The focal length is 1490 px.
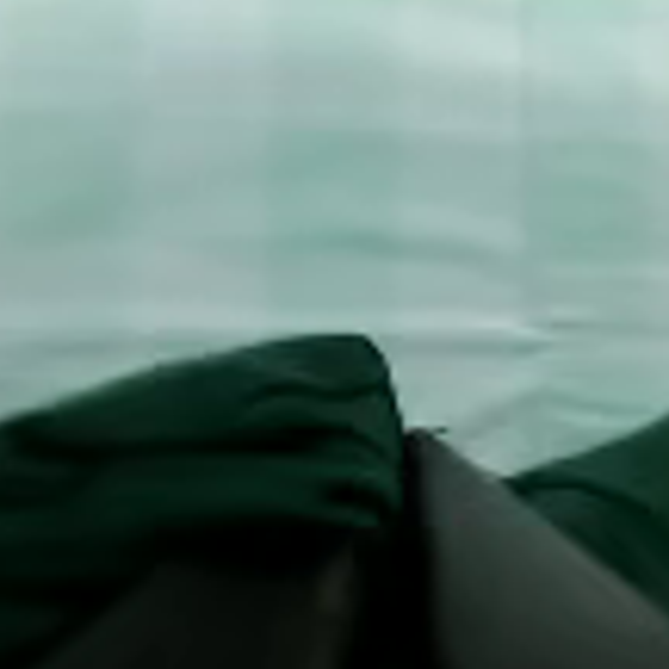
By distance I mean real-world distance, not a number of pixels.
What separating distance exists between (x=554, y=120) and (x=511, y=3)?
0.04 metres

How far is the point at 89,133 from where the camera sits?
1.343 feet

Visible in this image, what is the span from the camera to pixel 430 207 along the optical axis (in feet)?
1.40

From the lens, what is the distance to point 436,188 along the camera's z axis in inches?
16.84

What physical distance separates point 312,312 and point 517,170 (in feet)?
0.25

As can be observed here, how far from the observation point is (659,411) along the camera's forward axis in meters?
0.43

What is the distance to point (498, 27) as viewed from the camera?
44.2cm

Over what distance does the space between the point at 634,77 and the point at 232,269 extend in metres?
0.14

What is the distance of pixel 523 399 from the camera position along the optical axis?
1.378 feet

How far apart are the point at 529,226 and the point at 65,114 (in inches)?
5.34

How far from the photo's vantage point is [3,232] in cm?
39.9

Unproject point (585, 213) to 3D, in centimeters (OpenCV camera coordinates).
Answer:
(7.4, -3.6, 43.6)

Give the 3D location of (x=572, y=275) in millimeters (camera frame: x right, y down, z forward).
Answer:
(69, -17, 431)

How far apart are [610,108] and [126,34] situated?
14.5 centimetres

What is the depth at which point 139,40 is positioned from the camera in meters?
0.42

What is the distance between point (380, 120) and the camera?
0.43 metres

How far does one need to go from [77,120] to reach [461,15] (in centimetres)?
11.9

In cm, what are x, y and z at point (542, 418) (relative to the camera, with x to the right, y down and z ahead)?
(5.9, 2.4, 42.0)
